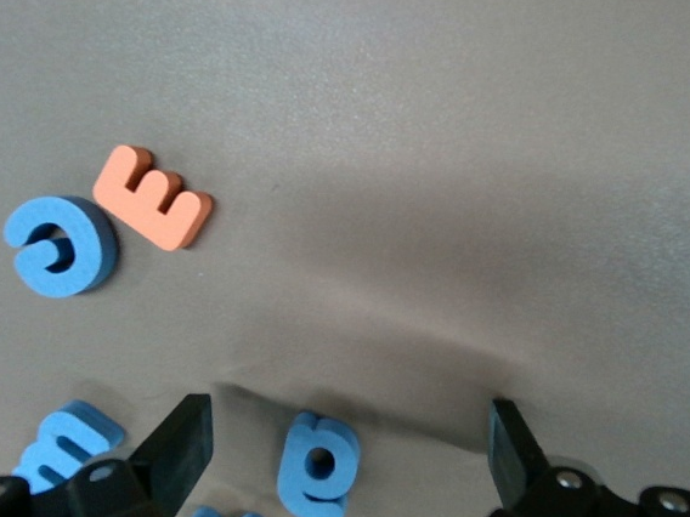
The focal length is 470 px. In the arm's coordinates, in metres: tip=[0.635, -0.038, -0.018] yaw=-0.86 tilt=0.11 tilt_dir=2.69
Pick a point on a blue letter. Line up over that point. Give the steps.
Blue letter: pixel (316, 466)
Spot straight below the gripper: (350, 420)
Offset right in the image ≈ -0.010 m
Offset up in the image ≈ -0.010 m
Image right, in the arm's axes = (cos(yaw), sin(yaw)) = (cos(-0.86), sin(-0.86)) = (0.652, -0.758)
Image up, in the arm's axes = (-sin(yaw), cos(yaw)) = (0.758, 0.652)
Move = offset right × image right + offset up × image up = -0.010 × (0.652, -0.758) + (-0.010) × (0.758, 0.652) = (-0.014, 0.001) m
Goal = tip + move = (0.635, -0.038) + (-0.014, 0.001) = (0.621, -0.037) m
Length of the move = √((-0.014)² + 0.001²) = 0.014 m
Already lined up (within 0.02 m)? 0.014 < 0.02, so yes
